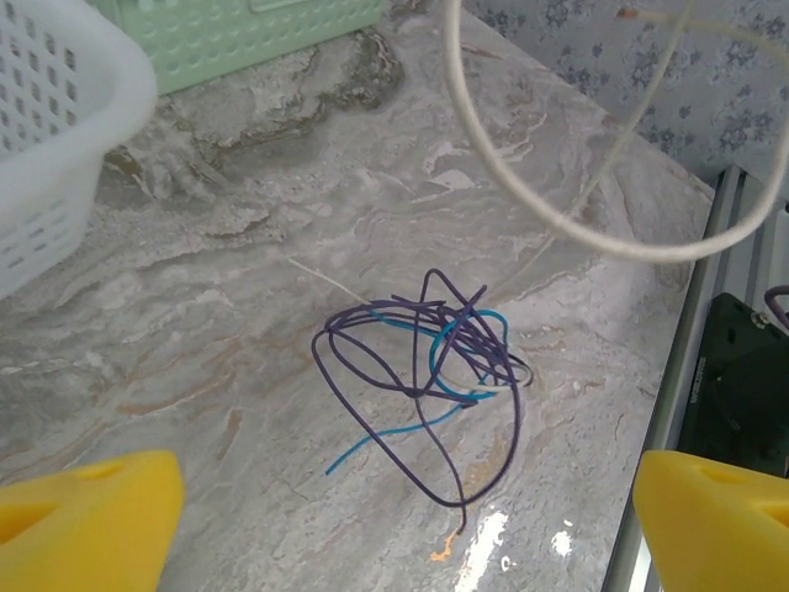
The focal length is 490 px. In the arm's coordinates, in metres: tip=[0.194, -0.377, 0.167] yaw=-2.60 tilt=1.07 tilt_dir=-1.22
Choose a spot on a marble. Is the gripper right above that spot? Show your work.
Marble: at (324, 157)
Where the gripper would land: (298, 555)
Gap right in the picture ~ -0.013 m (measured in the arm's xy plane; from this camera angle, the point appears right of the landing spot)
Gap up in the picture ~ 0.242 m
Picture right, in the arm's axes = (cos(yaw), sin(yaw)) = (cos(-2.60), sin(-2.60)) = (-0.857, -0.516)
Picture up, in the arm's axes = (-sin(yaw), cos(yaw)) = (0.516, -0.857)
Move = gap right * picture right + gap up * picture up = -0.013 * (-0.857, -0.516) + 0.242 * (0.516, -0.857) = (0.136, -0.201) m
New position = tip + move = (0.194, -0.377) + (0.136, -0.201) = (0.330, -0.578) m
Length of the move = sqrt(0.136**2 + (-0.201)**2) = 0.243 m
Lined up (within 0.02 m)? 0.243 >= 0.02, so no
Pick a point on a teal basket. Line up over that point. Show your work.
Teal basket: at (195, 42)
Where the gripper would land: (298, 555)
Gap right in the picture ~ -0.105 m
Gap up in the picture ~ 0.272 m
Picture right, in the arm's axes = (cos(yaw), sin(yaw)) = (cos(-2.60), sin(-2.60)) = (-0.857, -0.516)
Picture up, in the arm's axes = (-sin(yaw), cos(yaw)) = (0.516, -0.857)
Move = gap right * picture right + gap up * picture up = -0.105 * (-0.857, -0.516) + 0.272 * (0.516, -0.857) = (0.230, -0.179) m
New position = tip + move = (0.194, -0.377) + (0.230, -0.179) = (0.424, -0.556) m
Length of the move = sqrt(0.230**2 + (-0.179)**2) = 0.291 m
Lined up before moving (within 0.02 m)? 0.291 >= 0.02, so no
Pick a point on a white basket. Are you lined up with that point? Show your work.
White basket: at (78, 83)
Where the gripper would land: (298, 555)
Gap right in the picture ~ -0.121 m
Gap up in the picture ~ 0.156 m
Picture right, in the arm's axes = (cos(yaw), sin(yaw)) = (cos(-2.60), sin(-2.60)) = (-0.857, -0.516)
Picture up, in the arm's axes = (-sin(yaw), cos(yaw)) = (0.516, -0.857)
Move = gap right * picture right + gap up * picture up = -0.121 * (-0.857, -0.516) + 0.156 * (0.516, -0.857) = (0.184, -0.071) m
New position = tip + move = (0.194, -0.377) + (0.184, -0.071) = (0.378, -0.448) m
Length of the move = sqrt(0.184**2 + (-0.071)**2) = 0.197 m
Lined up (within 0.02 m)? 0.197 >= 0.02, so no
